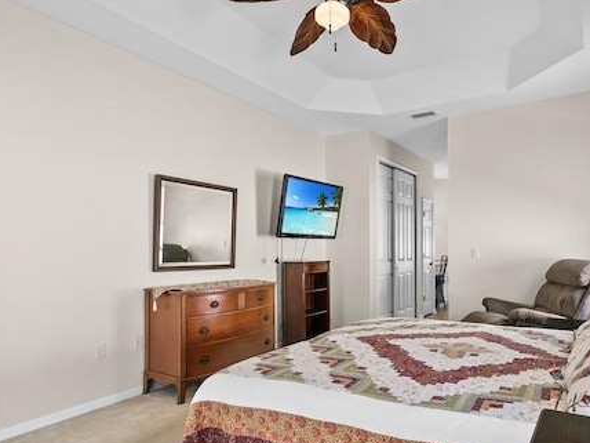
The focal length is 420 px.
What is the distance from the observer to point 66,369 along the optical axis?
3.03 meters

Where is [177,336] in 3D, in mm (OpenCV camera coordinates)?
(-877, 874, 3236)

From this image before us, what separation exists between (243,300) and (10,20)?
97.8 inches

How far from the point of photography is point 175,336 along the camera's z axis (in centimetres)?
325

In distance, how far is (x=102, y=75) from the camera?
3.41 meters

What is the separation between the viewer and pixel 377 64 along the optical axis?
167 inches

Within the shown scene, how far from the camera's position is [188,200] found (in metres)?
3.88

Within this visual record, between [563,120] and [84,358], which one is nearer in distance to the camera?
[84,358]

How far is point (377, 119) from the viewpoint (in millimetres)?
4935

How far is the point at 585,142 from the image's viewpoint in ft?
12.8

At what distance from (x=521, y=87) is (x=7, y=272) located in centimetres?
439

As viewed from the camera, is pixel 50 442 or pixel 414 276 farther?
pixel 414 276

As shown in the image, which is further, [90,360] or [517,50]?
[517,50]

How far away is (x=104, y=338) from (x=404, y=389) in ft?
8.33

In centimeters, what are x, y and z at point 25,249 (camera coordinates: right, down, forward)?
(-172, 19, 290)

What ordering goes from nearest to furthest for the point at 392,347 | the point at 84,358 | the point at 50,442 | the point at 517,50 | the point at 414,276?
1. the point at 392,347
2. the point at 50,442
3. the point at 84,358
4. the point at 517,50
5. the point at 414,276

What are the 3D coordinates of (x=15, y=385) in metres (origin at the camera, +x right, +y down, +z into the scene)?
(-1.74, 1.04, 2.78)

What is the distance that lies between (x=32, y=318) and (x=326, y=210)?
3.22 meters

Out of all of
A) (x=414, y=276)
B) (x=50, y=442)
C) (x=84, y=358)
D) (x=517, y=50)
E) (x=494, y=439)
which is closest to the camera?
(x=494, y=439)

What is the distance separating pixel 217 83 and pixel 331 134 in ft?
6.68

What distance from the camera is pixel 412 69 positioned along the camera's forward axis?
4.34 metres

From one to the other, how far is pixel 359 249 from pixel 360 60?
2302 mm

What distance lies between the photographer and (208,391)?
187 centimetres
